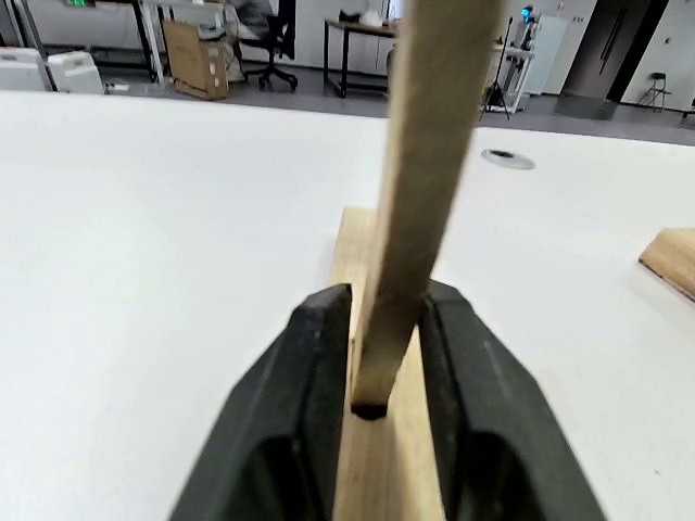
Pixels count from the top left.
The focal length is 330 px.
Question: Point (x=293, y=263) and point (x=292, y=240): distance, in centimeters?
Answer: 2.6 cm.

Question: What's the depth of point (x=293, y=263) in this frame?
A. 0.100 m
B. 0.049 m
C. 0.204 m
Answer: C.

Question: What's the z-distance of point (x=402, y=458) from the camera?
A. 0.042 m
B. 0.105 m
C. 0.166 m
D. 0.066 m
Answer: B.

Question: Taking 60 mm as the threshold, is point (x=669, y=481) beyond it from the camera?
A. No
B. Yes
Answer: B.

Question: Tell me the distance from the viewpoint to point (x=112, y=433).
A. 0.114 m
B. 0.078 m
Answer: A.

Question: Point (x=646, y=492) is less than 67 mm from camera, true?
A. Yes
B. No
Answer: B.

